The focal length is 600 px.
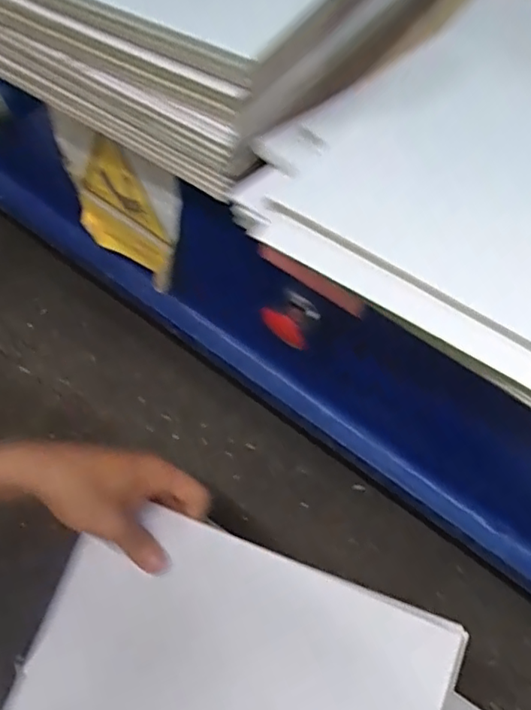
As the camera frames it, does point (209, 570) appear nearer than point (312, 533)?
Yes

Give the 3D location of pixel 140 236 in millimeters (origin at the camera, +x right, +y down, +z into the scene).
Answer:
(-108, -102, 527)

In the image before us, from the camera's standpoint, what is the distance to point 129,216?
0.513 meters

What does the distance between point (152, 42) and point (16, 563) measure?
18.59 inches

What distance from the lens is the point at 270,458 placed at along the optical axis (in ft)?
2.051

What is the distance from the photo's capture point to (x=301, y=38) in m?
0.359

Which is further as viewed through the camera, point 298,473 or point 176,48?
point 298,473

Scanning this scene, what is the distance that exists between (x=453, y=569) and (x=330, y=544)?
4.76 inches

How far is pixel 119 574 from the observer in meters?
0.466

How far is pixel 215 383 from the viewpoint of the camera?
2.139 feet

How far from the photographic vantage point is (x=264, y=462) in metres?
0.624

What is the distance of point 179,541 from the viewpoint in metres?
0.466

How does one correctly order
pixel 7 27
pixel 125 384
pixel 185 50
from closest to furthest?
pixel 185 50 < pixel 7 27 < pixel 125 384

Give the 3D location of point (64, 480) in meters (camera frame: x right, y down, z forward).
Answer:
(-0.139, 0.087, 0.428)

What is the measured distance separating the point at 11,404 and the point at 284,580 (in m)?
0.381

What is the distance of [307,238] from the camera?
0.302m

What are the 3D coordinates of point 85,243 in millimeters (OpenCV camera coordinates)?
(-174, -108, 597)

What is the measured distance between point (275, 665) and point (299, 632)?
1.06 inches

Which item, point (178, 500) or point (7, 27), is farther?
point (178, 500)

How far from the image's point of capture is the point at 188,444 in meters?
0.639

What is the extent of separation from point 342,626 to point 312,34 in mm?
382

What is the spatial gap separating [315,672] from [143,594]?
5.58 inches

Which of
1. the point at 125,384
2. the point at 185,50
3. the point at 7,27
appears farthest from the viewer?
the point at 125,384
